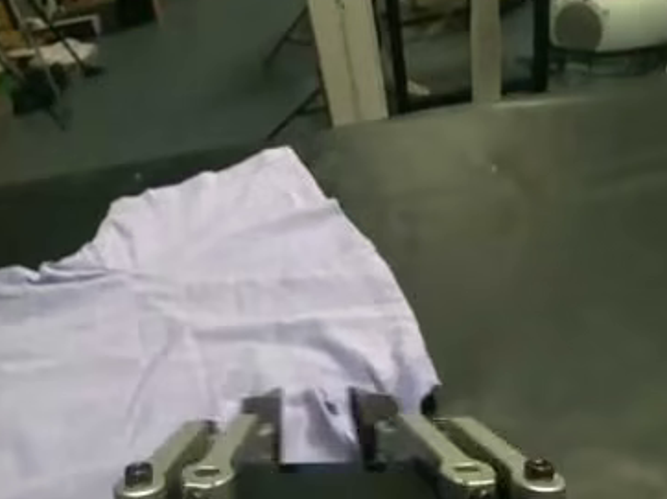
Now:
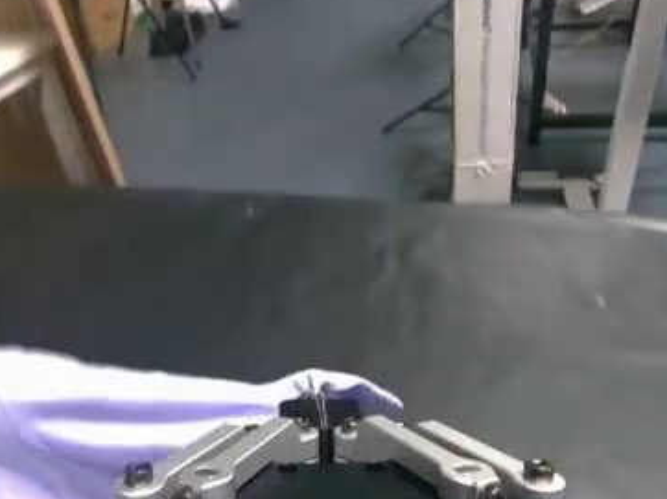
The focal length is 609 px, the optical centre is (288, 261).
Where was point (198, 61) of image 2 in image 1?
[66, 111]
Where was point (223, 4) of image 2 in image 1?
[83, 53]
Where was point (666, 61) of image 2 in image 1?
[505, 37]
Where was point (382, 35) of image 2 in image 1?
[245, 57]
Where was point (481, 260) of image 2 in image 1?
[378, 164]
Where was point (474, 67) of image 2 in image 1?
[336, 45]
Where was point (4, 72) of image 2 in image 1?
out of view
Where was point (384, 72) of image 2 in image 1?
[254, 90]
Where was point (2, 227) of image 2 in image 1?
out of view
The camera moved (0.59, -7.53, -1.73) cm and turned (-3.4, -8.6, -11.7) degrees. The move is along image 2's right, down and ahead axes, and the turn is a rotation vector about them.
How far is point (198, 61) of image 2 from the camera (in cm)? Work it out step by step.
In image 1: (66, 111)
Lens distortion: small
Corrected for the turn = (66, 111) rotated by (3.4, 8.6, 11.7) degrees = (199, 47)
Disparity in y = 47 − 61 = -14 px
Pixels from centre = 47 − 261 = -214 px
Depth = (focal length × move down − pixels from centre × move ahead) ÷ disparity = (609 × (-7.53) − (-214) × (-1.73)) ÷ (-14) = (-4585.77 − 370.22) ÷ (-14) = -4955.99 ÷ (-14) = 354.0 cm
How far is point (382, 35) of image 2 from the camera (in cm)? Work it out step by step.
In image 1: (245, 57)
Lens distortion: small
Corrected for the turn = (245, 57) rotated by (3.4, 8.6, 11.7) degrees = (383, 20)
Disparity in y = 20 − 35 = -15 px
Pixels from centre = 20 − 261 = -241 px
Depth = (focal length × move down − pixels from centre × move ahead) ÷ disparity = (609 × (-7.53) − (-241) × (-1.73)) ÷ (-15) = (-4585.77 − 416.93) ÷ (-15) = -5002.7 ÷ (-15) = 333.5 cm
